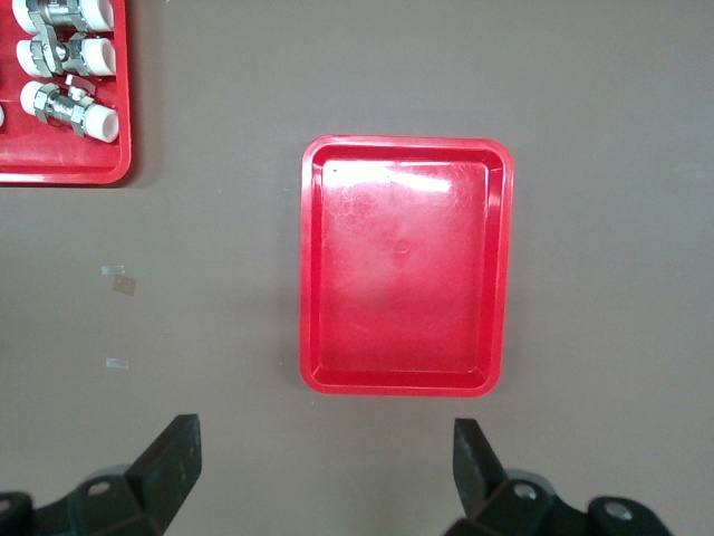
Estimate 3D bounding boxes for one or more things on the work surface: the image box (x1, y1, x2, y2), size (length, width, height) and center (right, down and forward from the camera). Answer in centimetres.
- red plastic tray: [300, 136, 513, 396]; [32.9, 26.2, 3.4]; [6.2, 0.2, 56.1] cm

